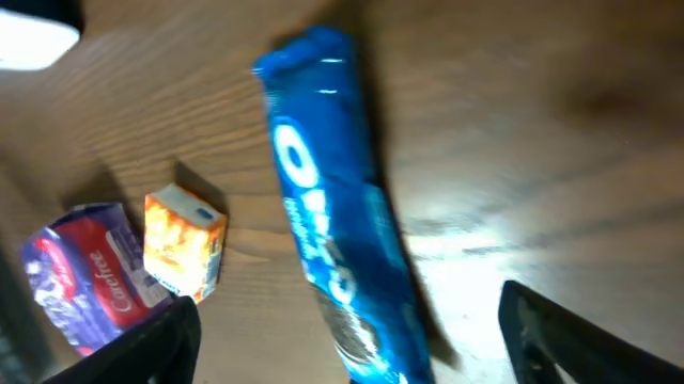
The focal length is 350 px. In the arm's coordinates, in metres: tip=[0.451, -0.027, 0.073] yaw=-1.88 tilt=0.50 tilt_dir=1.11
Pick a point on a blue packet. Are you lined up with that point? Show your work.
Blue packet: at (345, 234)
Spot straight below the gripper: (424, 211)
Offset right in the picture ≈ -0.026 m
Offset up in the picture ≈ -0.006 m
Picture right, in the arm's axes = (cos(yaw), sin(yaw)) = (cos(-1.88), sin(-1.88)) = (-0.304, -0.953)
Picture up, in the arm's axes = (-sin(yaw), cos(yaw)) = (0.953, -0.304)
Move = offset right · picture right + offset up · picture up = -0.026 · (-0.304, -0.953) + (-0.006) · (0.953, -0.304) = (0.002, 0.027) m
Target = tip + move = (0.451, -0.027) + (0.002, 0.027) = (0.453, 0.000) m
Distance to move = √(0.002² + 0.027²) = 0.027 m
Lined up (within 0.02 m)? 0.027 ≥ 0.02, so no
